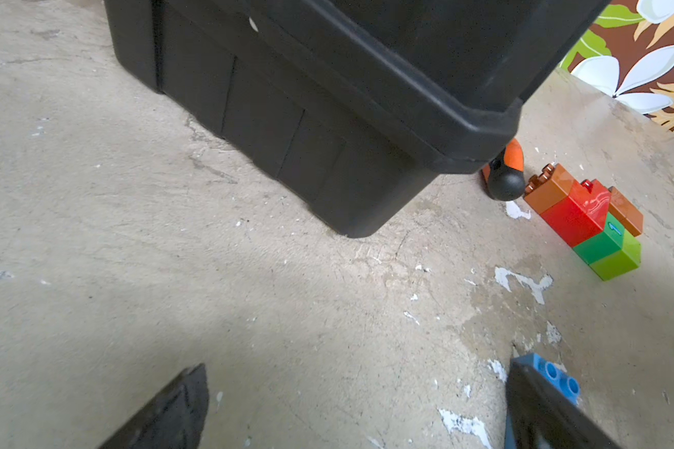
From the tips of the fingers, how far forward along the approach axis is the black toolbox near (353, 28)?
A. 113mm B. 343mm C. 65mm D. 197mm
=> C. 65mm
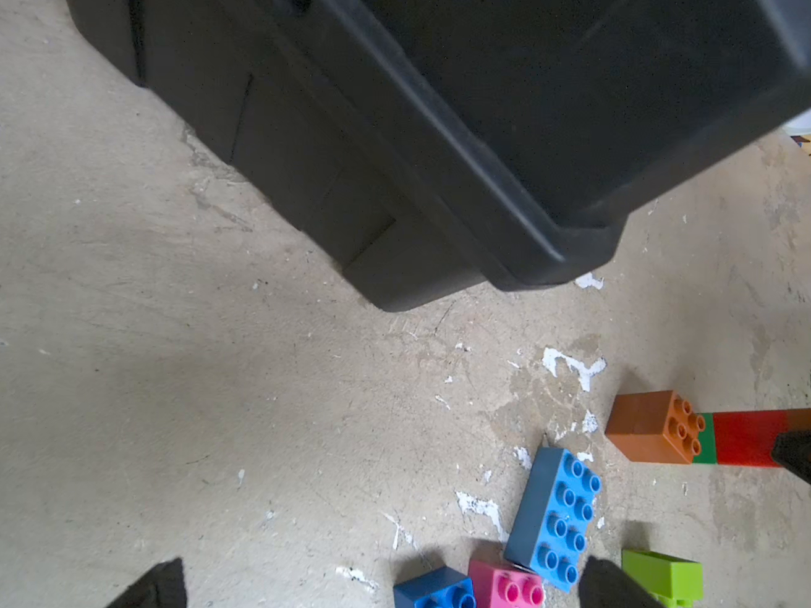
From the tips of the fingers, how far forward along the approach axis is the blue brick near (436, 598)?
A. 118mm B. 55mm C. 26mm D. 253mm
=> B. 55mm
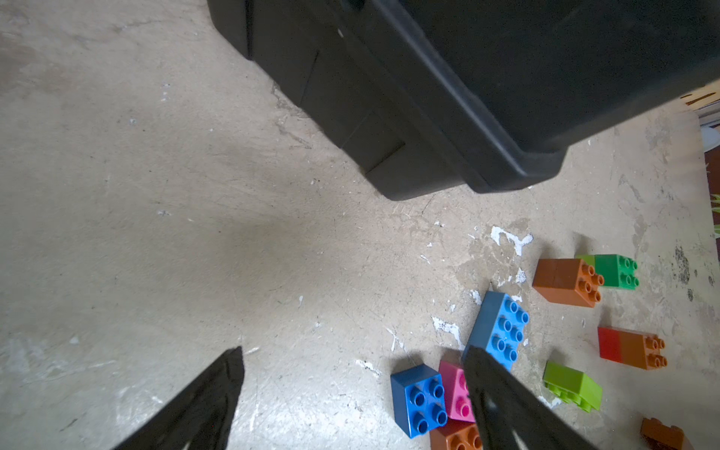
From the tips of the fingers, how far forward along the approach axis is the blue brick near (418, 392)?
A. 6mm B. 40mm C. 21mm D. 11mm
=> B. 40mm
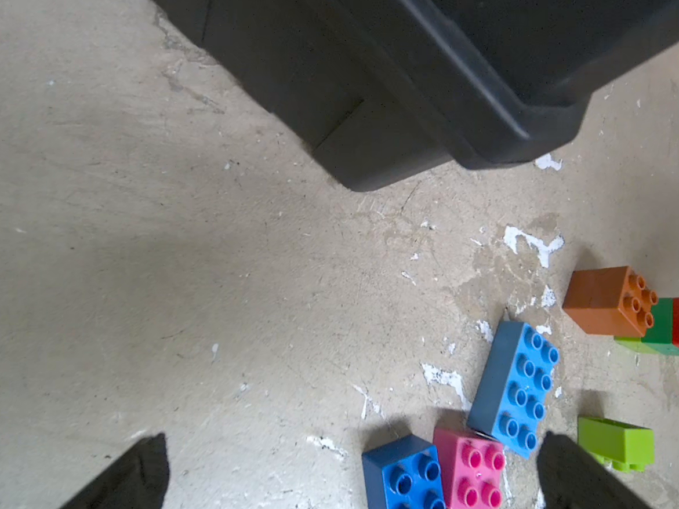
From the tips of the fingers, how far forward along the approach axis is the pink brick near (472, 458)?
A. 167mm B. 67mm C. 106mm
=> B. 67mm
